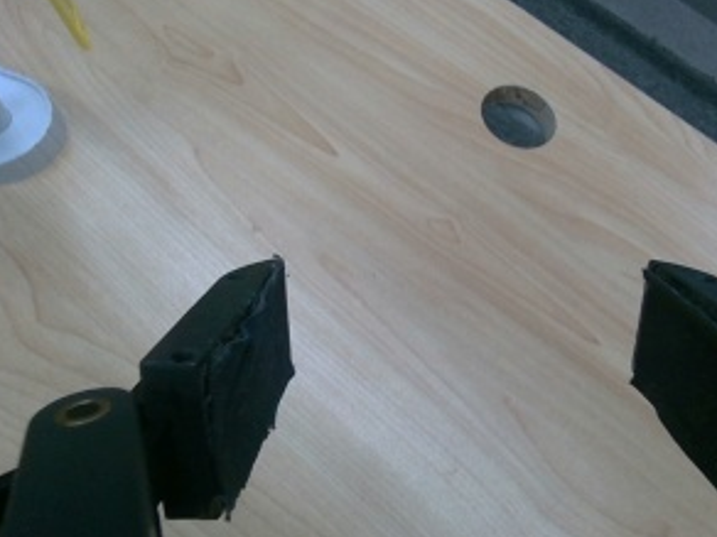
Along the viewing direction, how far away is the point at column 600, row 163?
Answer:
32.3 cm.
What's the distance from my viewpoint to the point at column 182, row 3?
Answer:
33.5 cm.
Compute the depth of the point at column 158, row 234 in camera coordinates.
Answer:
27.4 cm.
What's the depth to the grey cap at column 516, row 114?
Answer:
33.3 cm.
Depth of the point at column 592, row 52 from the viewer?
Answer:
120.1 cm.
